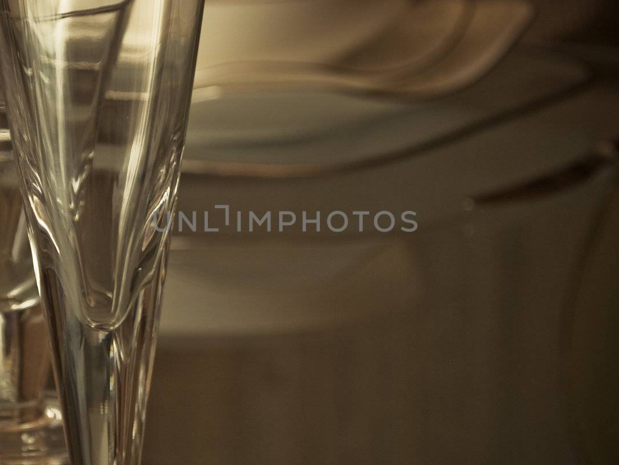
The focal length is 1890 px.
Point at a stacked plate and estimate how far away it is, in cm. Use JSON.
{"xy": [328, 48], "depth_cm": 89.3}
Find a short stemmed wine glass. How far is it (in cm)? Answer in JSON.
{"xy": [102, 172], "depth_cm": 44.3}
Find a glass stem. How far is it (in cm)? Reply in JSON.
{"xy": [104, 399], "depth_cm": 46.7}
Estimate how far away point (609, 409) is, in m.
0.638
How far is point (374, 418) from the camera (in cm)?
59.4
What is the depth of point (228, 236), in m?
0.759
